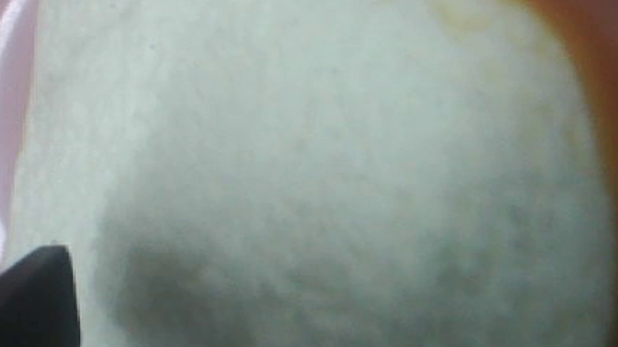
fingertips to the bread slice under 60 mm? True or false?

True.

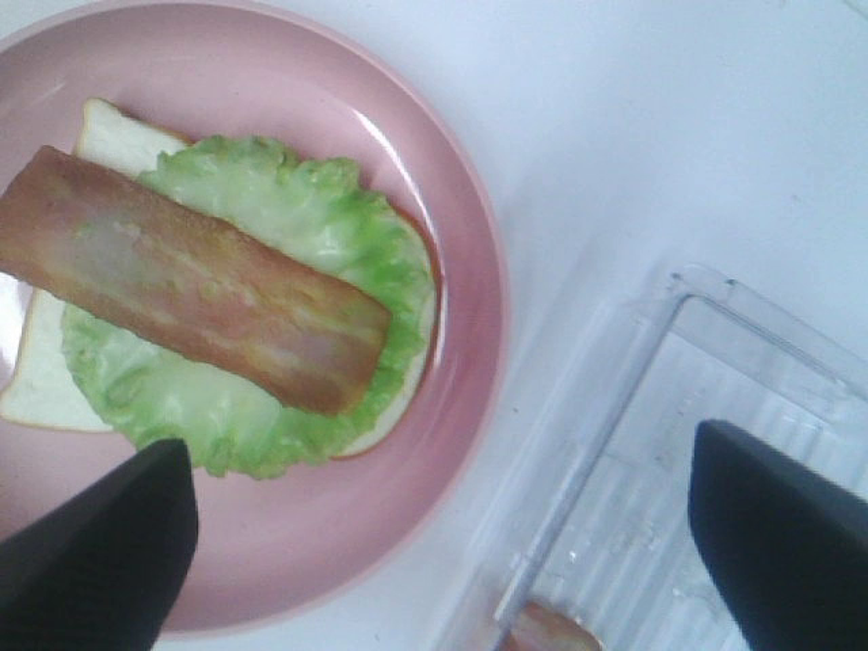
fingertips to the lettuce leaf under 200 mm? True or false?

True.

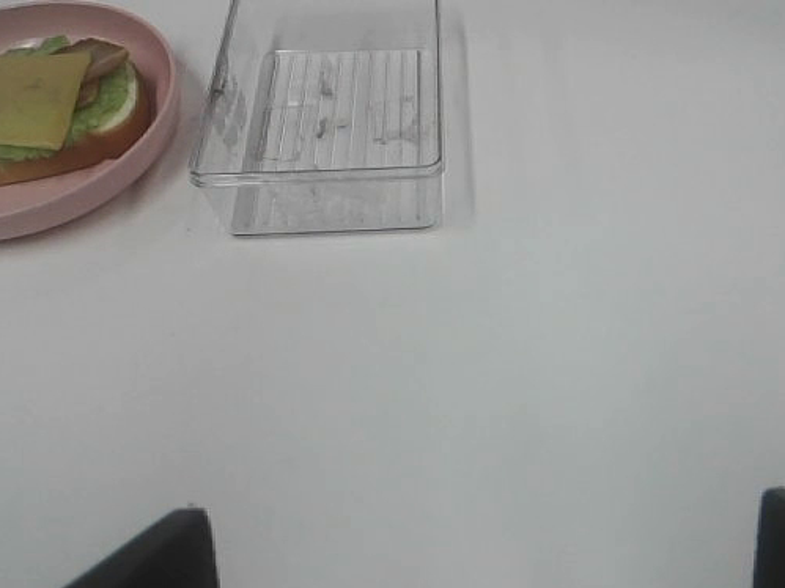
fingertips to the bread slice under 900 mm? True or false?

True.

